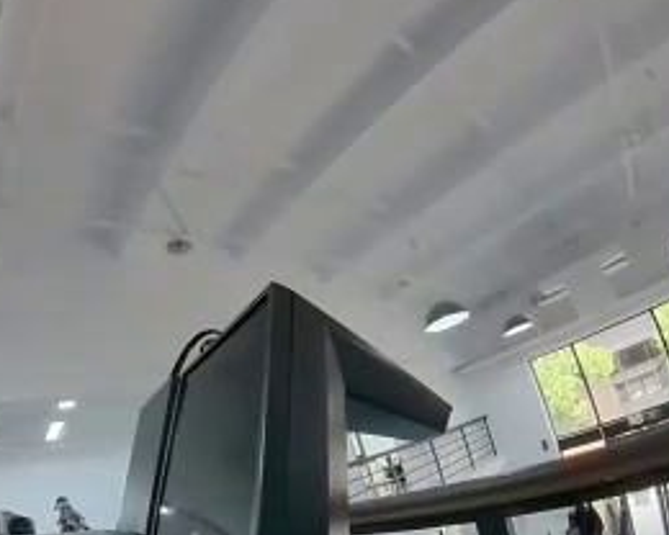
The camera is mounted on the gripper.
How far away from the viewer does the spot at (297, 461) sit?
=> 0.09 meters
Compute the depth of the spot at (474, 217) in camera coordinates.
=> 5.10 meters
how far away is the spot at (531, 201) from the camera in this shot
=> 5.05 meters
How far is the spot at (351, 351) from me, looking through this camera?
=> 0.13 meters
